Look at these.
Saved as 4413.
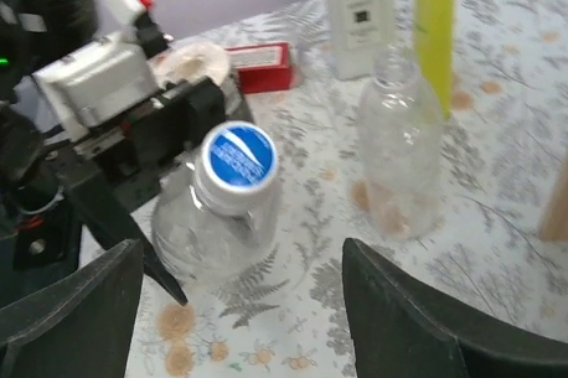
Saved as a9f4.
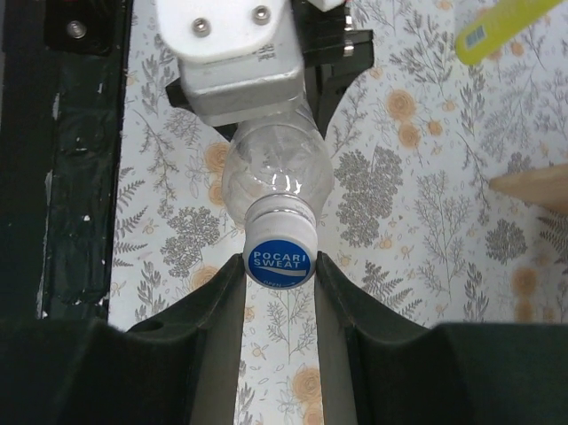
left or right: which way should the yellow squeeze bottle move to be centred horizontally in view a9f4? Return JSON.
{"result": "left"}

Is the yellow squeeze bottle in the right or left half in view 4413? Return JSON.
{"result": "right"}

